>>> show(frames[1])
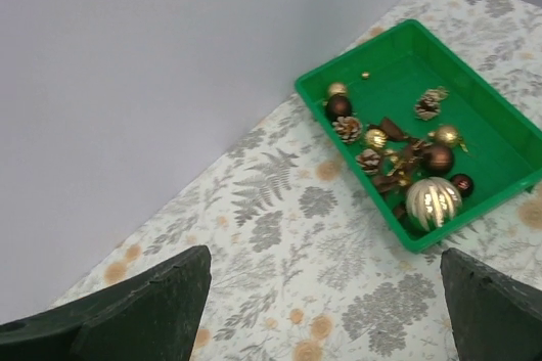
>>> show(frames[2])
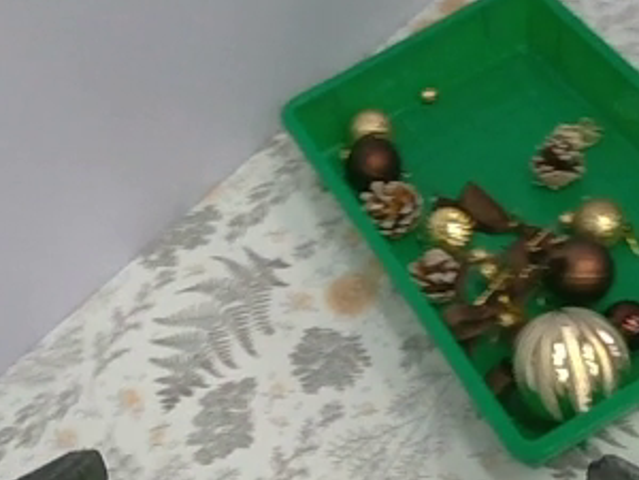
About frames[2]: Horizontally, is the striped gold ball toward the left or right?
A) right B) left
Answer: A
